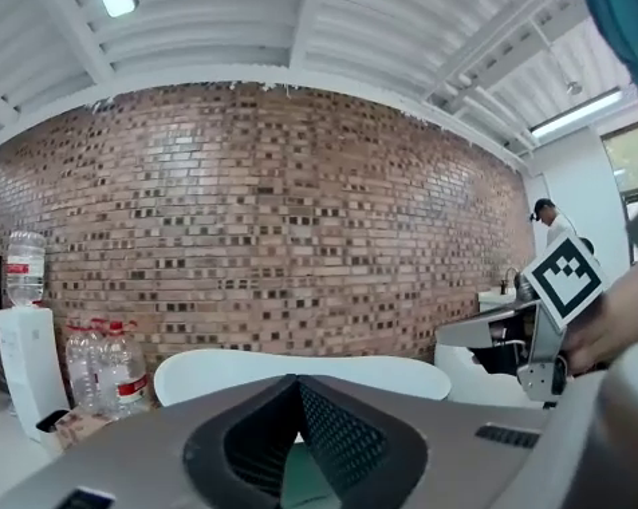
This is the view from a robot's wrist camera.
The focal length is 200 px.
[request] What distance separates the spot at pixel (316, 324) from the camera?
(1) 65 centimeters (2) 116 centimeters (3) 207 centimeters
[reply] (2)
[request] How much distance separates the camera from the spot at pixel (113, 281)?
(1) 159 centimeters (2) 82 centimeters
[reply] (2)
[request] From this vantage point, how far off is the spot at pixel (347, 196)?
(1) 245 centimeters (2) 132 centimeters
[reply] (2)
